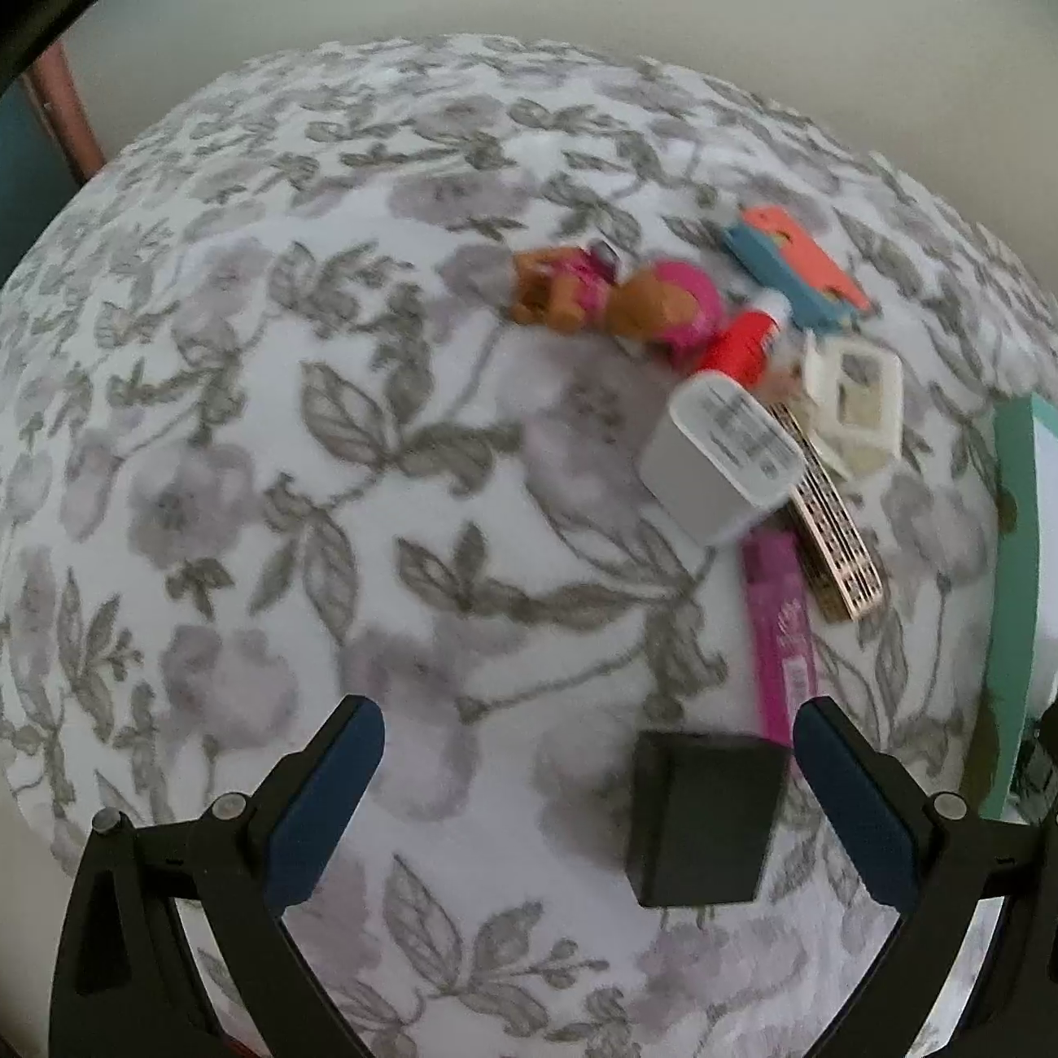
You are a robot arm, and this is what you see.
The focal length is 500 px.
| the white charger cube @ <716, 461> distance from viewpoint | 129 millimetres |
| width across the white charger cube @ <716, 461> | 40 millimetres |
